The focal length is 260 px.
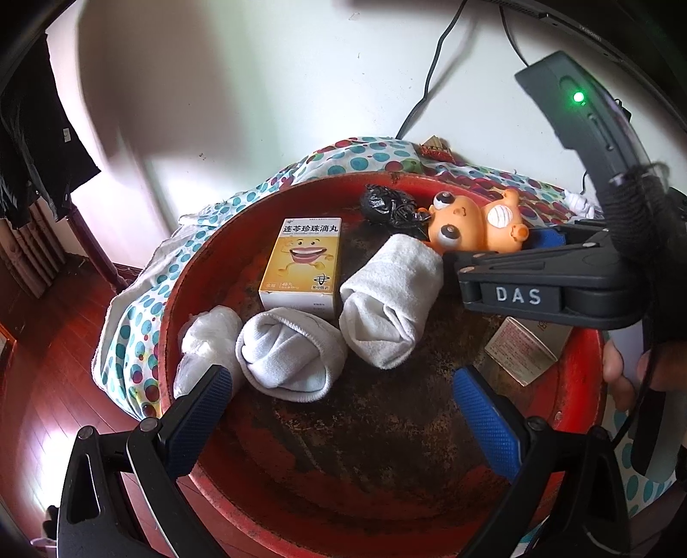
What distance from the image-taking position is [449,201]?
171mm

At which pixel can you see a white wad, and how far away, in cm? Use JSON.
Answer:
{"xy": [206, 338], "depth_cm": 13.5}

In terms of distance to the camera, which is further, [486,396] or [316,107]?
[316,107]

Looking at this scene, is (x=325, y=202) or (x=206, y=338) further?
(x=325, y=202)

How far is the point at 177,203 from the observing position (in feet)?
2.110

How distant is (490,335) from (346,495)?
148mm

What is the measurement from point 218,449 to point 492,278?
0.165 m

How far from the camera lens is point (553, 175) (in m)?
0.347

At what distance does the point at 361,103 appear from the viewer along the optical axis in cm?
37.0

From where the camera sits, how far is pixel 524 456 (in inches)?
2.02

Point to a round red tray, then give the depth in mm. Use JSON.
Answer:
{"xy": [209, 270], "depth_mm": 196}

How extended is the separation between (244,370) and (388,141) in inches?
15.51

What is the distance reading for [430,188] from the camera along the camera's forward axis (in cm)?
26.2

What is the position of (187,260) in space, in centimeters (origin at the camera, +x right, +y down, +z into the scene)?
(-31.3, -6.3, 46.7)

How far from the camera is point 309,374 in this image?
132mm

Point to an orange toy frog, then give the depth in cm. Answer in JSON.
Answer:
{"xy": [476, 225], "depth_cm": 16.1}

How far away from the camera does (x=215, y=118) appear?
430 mm

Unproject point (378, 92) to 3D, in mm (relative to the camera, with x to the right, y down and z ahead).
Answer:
(60, -333, 347)

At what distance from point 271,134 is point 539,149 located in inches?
20.26

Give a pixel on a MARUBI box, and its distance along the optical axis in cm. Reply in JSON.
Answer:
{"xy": [526, 347], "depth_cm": 13.0}

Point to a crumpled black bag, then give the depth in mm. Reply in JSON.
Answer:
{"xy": [390, 208], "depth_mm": 229}

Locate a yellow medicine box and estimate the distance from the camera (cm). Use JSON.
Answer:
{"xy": [302, 266], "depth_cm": 18.4}

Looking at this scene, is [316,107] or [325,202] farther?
[316,107]
